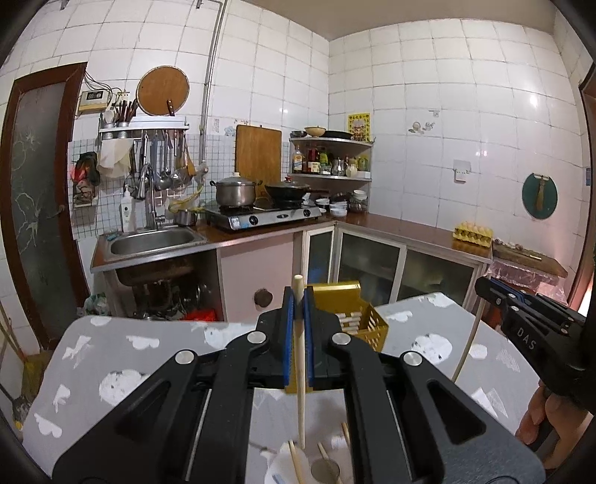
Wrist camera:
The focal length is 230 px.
In camera coordinates, the egg tray at (472, 235) has a depth of 120 cm.
The camera is separated from the pot at (235, 194) by 126 cm.
The camera is separated from the sink at (153, 242) by 99 cm.
The yellow perforated utensil basket at (353, 317) is at a depth of 38 cm.
Relative to the camera, the spot at (275, 174) sits at a depth of 187 cm.
The spot at (197, 191) sits 143 cm from the camera.
